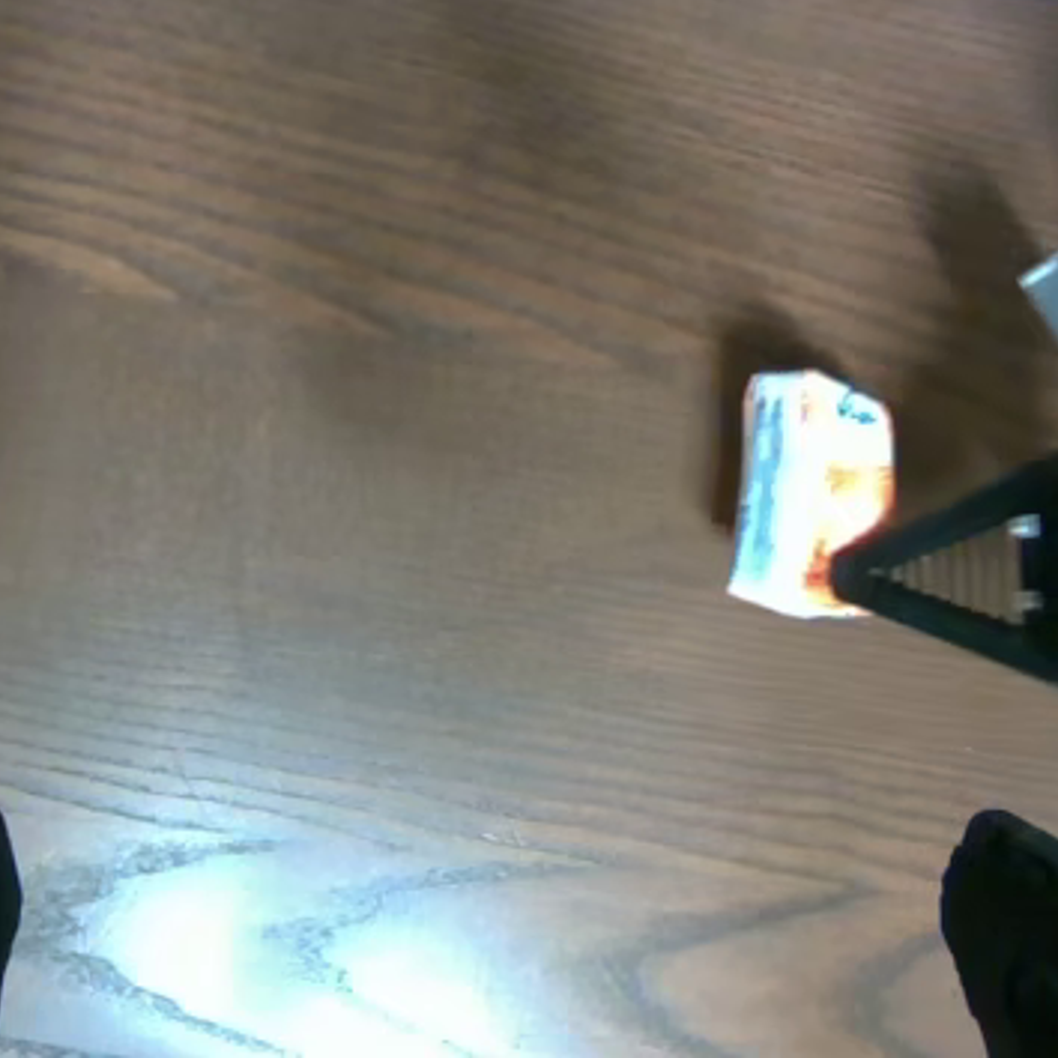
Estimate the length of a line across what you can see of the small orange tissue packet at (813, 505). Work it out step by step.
Real size ≈ 8.2 cm
Endpoints: (804, 617), (824, 376)
Size in the image = √((824 - 804)² + (617 - 376)²) = 242 px
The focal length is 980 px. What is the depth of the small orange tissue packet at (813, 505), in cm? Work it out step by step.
Depth = focal length · real size / size in the image = 980 · 8.2 / 242 = 33.2 cm
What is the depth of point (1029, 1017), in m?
0.08
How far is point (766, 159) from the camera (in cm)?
37.6
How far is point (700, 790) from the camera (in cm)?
35.8
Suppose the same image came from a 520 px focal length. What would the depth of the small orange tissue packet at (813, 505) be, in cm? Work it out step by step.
Depth = focal length · real size / size in the image = 520 · 8.2 / 242 = 17.6 cm
